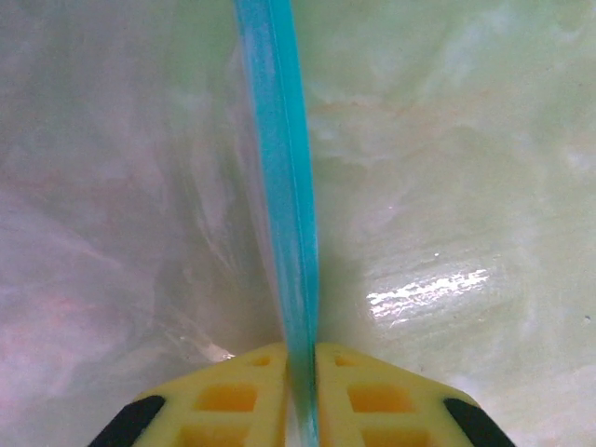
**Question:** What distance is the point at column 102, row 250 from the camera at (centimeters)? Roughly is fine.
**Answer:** It's 9 centimeters away.

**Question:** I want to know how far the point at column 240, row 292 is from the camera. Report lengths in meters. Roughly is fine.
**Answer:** 0.09 meters from the camera.

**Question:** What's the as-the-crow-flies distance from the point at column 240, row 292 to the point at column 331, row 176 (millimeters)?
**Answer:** My estimate is 36 millimeters.

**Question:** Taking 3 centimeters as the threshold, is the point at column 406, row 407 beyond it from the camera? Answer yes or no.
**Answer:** Yes

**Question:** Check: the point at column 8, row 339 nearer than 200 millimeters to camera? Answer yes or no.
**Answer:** Yes

